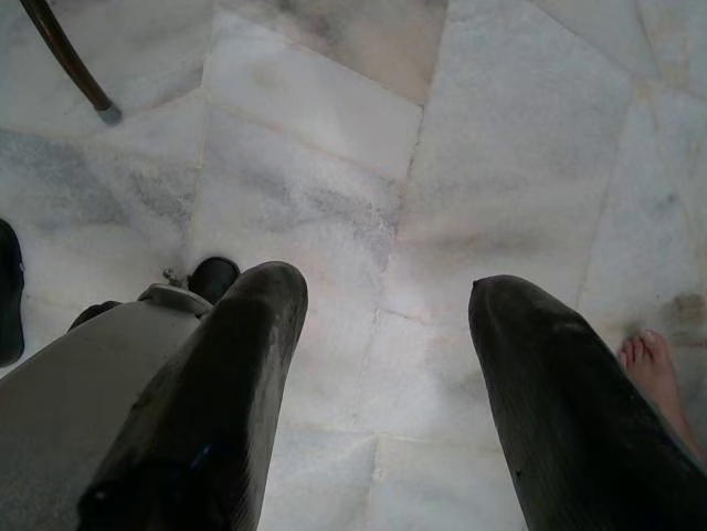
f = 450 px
the spot at pixel (419, 145) observed depth (cm): 65
range to the spot at pixel (576, 367) (cm): 6
the spot at pixel (368, 410) z-depth (cm): 68
